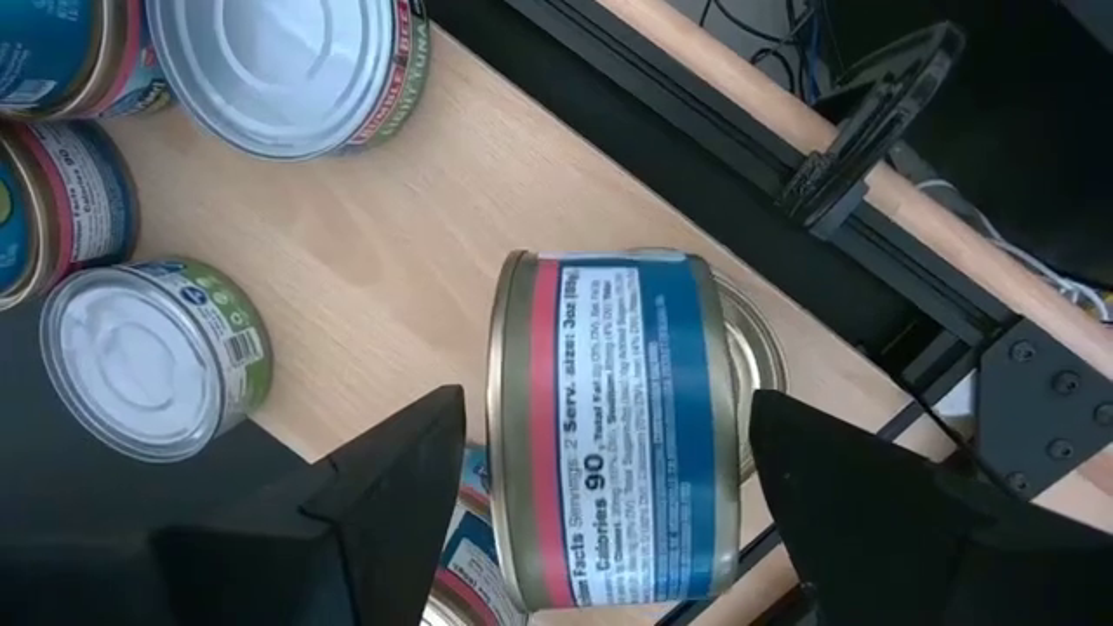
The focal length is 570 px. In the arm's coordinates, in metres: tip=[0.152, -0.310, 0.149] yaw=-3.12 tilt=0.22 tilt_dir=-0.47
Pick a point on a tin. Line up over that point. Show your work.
Tin: pixel (157, 341)
Going straight down, the gripper lands at: (615, 410)
Error right in the image ≈ -0.191 m
Error up in the image ≈ -0.021 m, after correcting for the viewing angle (in raw pixels, the point is above the landing spot)
Image right, in the arm's axes = (cos(yaw), sin(yaw)) = (cos(-3.12), sin(-3.12)) = (-1.000, -0.022)
Image up, in the arm's axes = (-sin(yaw), cos(yaw)) = (0.022, -1.000)
Move = error right * image right + error up * image up = -0.191 * (-1.000, -0.022) + (-0.021) * (0.022, -1.000) = (0.191, 0.025) m
Goal = tip + move = (0.152, -0.310) + (0.191, 0.025) = (0.343, -0.285) m
Distance to move = sqrt(0.191^2 + 0.025^2) = 0.193 m
Already lined up (within 0.02 m)? 0.193 >= 0.02, so no
